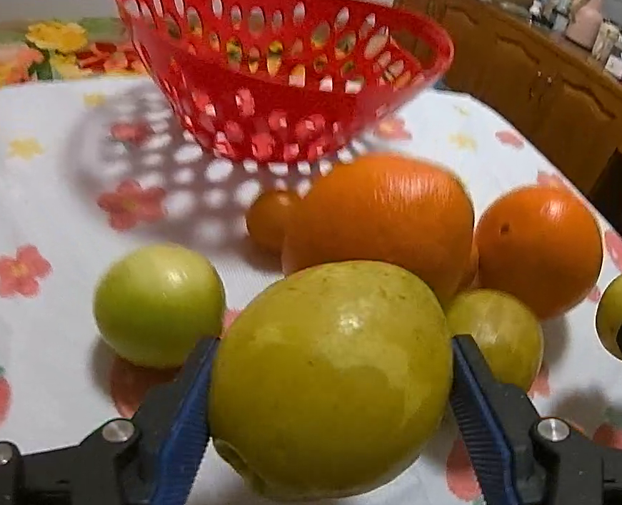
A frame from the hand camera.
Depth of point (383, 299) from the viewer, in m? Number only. 0.101
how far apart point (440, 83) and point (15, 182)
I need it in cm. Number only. 193.2
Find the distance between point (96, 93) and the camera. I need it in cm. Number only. 32.2
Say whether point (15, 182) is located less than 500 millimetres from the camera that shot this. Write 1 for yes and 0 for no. 1
